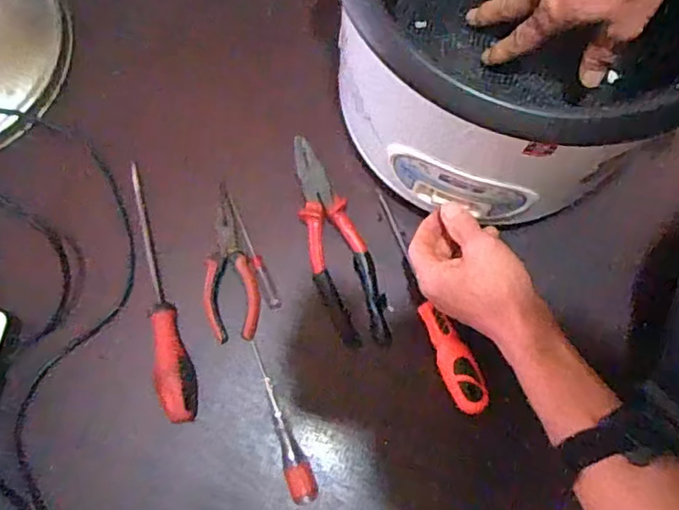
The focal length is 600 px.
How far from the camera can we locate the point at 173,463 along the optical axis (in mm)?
540

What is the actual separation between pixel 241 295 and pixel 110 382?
0.479 feet

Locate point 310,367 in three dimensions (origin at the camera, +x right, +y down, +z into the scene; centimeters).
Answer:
(-2.7, 10.4, 55.3)

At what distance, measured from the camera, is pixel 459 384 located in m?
0.53

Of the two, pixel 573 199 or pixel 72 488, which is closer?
pixel 72 488

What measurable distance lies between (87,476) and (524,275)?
0.41m

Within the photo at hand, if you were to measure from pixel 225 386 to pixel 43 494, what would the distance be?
17.3cm

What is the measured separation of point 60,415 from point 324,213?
29.9 cm

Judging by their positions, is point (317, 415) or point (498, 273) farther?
point (317, 415)

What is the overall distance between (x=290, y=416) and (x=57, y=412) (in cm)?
20.8

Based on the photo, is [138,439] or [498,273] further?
[138,439]

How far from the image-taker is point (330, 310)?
22.28 inches

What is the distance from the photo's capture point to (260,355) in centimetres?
54.5

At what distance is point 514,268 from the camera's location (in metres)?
0.44

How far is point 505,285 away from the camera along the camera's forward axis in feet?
1.43

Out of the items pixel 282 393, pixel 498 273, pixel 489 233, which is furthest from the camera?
pixel 282 393

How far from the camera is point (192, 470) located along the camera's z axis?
53.8 cm

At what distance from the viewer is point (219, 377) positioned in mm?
563

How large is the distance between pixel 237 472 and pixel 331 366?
0.12m

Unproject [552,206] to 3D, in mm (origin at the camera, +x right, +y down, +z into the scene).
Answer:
(204, -46, 572)

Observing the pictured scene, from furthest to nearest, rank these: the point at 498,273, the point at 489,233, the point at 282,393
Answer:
the point at 282,393 > the point at 489,233 > the point at 498,273

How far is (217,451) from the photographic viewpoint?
0.54 metres

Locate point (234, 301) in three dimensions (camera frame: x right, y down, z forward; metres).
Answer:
(-0.099, 0.044, 0.567)
